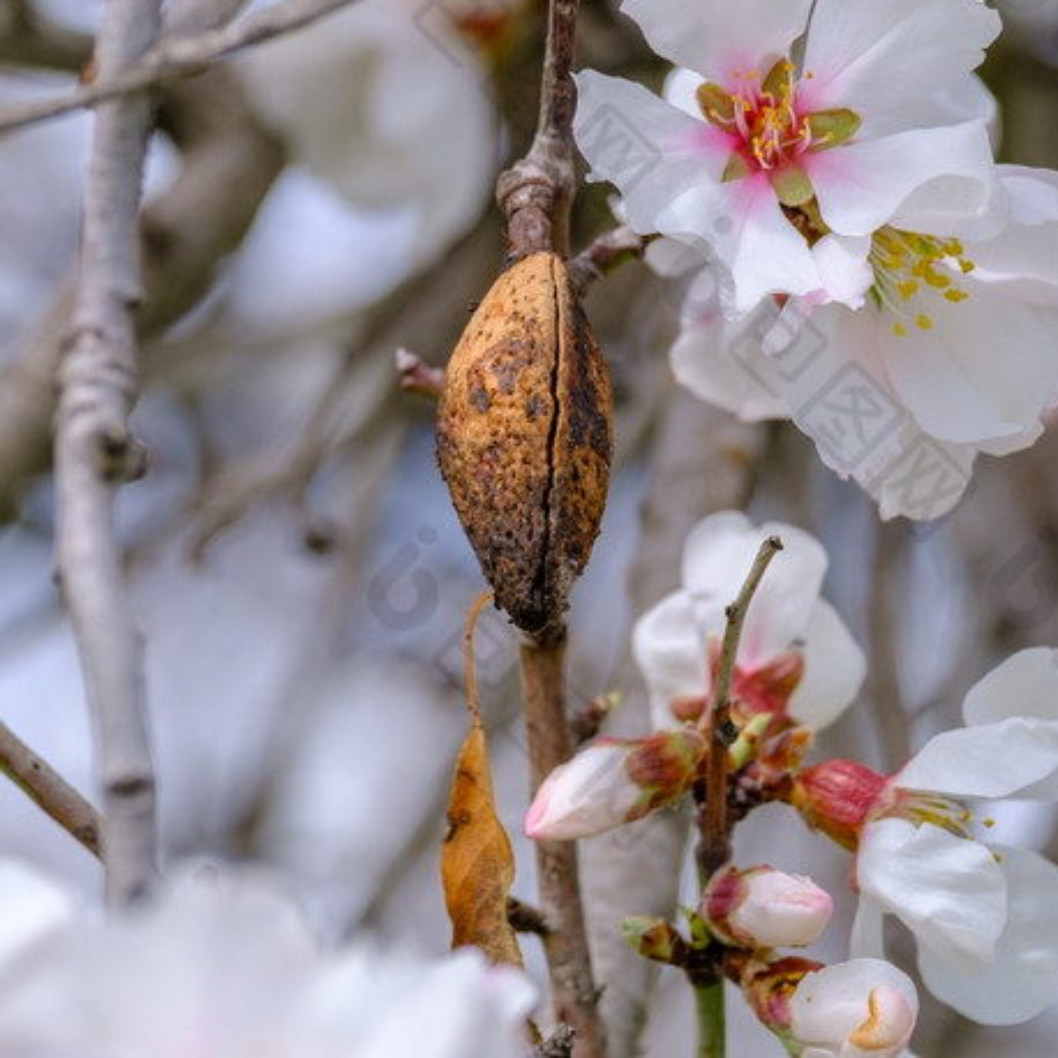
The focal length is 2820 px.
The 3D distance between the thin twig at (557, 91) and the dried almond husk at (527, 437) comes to 3.6 cm.
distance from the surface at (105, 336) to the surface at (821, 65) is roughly 8.2 cm
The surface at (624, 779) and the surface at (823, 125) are 7.3 cm apart.
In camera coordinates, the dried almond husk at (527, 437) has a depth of 26.7 cm.
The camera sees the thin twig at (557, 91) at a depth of 27.8 cm.
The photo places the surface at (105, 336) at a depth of 26.3 cm.
